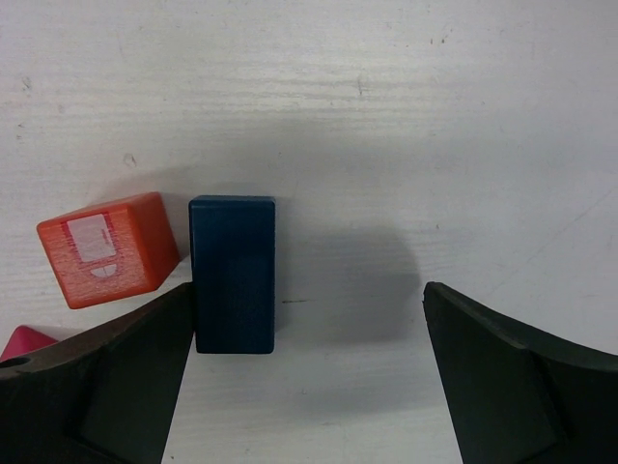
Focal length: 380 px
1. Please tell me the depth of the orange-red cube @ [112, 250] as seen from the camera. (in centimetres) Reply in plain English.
The orange-red cube @ [112, 250] lies at roughly 11.6 centimetres from the camera.
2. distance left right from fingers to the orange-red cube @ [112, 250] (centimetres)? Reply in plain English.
Centering the tool tip on the orange-red cube @ [112, 250] calls for a sideways translation of 6.1 centimetres to the left.
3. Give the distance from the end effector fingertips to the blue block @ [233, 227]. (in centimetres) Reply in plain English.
The separation between the fingertips and the blue block @ [233, 227] measures 3.9 centimetres.
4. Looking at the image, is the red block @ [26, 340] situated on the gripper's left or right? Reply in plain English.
The red block @ [26, 340] is positioned to the gripper's left.
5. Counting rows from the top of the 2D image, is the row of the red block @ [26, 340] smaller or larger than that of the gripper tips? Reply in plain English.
The row number is larger for the red block @ [26, 340].
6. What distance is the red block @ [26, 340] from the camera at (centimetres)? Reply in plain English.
The red block @ [26, 340] sits 14.5 centimetres from the camera.
